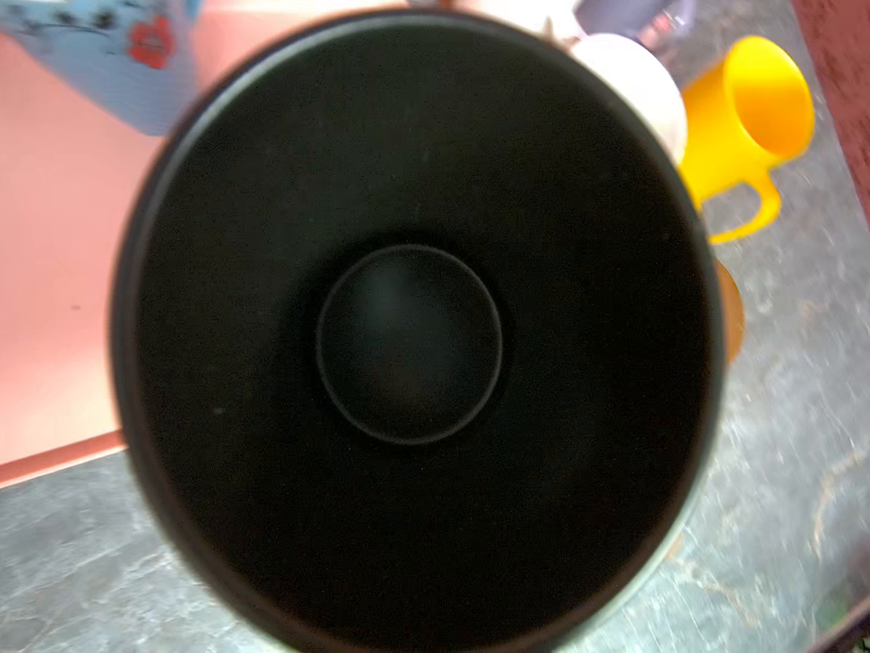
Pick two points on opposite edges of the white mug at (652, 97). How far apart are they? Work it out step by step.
Real size ≈ 8.2 cm
Edges: (593, 35), (686, 133)
Size in the image = √((686 − 593)² + (133 − 35)²) = 135 px
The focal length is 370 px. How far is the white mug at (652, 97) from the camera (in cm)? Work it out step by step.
Distance from the camera = focal length × real size ÷ size in the image = 370 × 8.2 ÷ 135 = 22.5 cm
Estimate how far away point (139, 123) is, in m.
0.226
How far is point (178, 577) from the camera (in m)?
0.220
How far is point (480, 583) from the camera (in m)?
0.066
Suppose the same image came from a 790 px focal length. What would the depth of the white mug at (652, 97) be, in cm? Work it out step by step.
Distance from the camera = focal length × real size ÷ size in the image = 790 × 8.2 ÷ 135 = 48.0 cm
